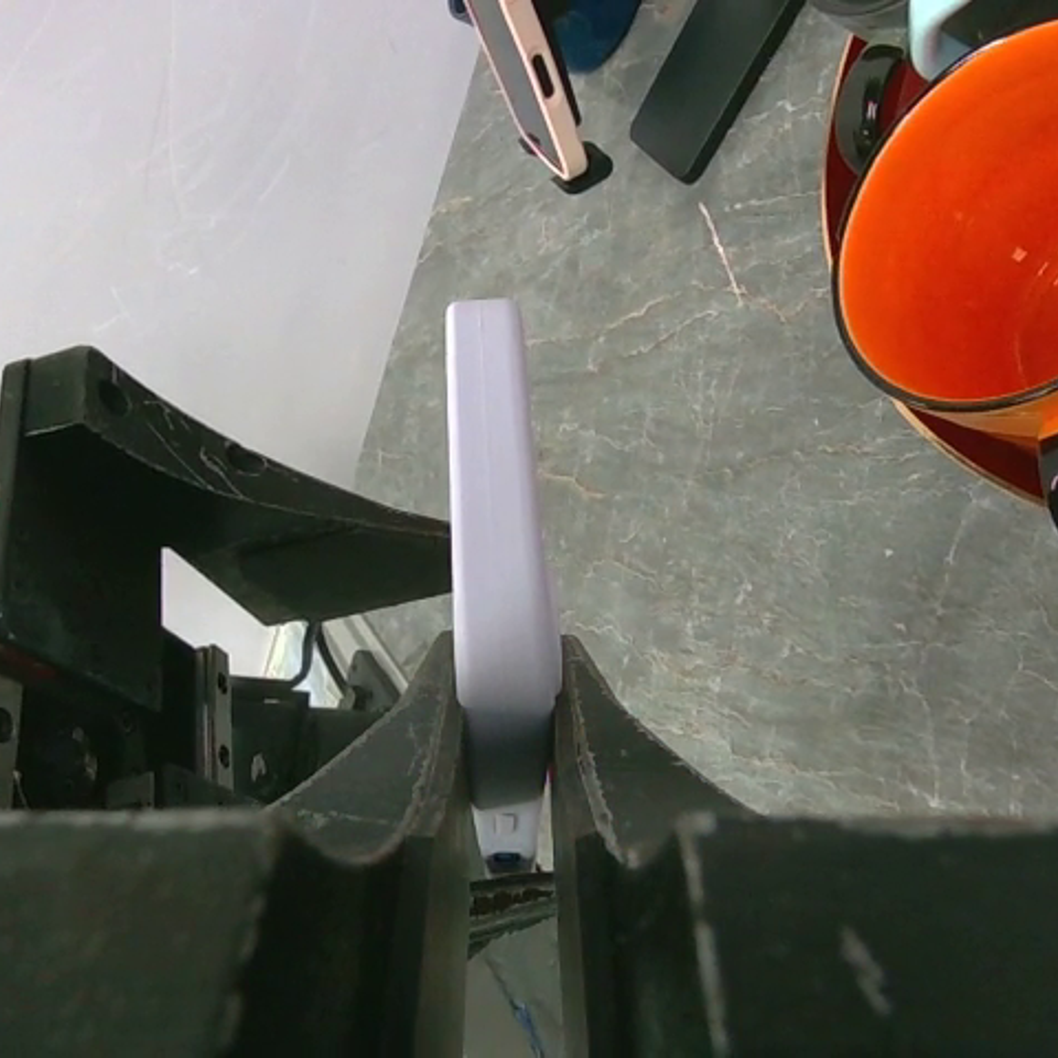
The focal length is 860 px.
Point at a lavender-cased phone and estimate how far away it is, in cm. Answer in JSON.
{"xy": [499, 508], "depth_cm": 12.2}
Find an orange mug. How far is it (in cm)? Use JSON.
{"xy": [1028, 210], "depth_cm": 23.4}
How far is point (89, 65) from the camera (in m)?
0.630
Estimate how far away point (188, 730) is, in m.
0.208
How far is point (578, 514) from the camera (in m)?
0.456
